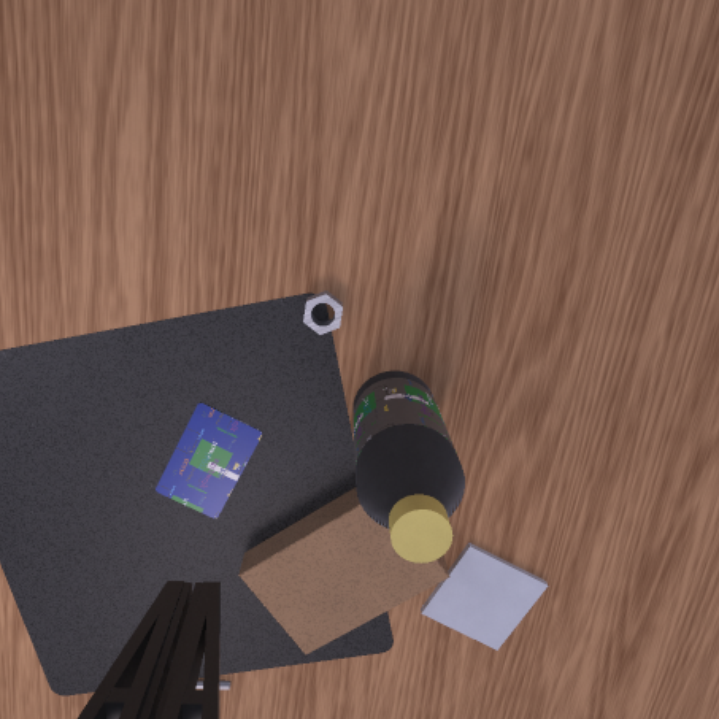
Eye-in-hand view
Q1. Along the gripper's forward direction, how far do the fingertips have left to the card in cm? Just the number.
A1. 28.0

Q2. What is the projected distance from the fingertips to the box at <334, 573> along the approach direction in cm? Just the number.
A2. 24.8

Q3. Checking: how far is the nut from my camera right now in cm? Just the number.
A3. 38.8

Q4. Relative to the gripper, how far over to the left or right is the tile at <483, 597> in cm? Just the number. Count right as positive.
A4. 15.6

